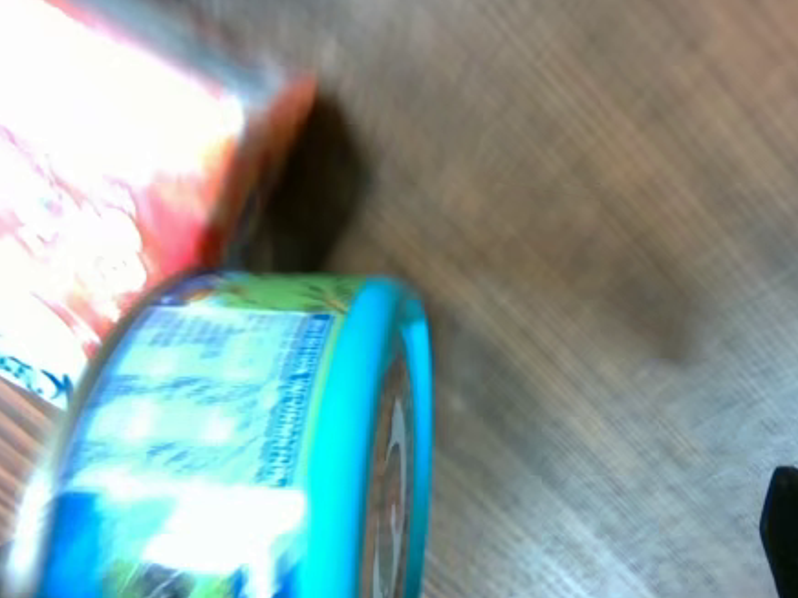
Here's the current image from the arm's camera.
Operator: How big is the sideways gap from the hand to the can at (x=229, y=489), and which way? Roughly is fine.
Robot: 1 in to the left
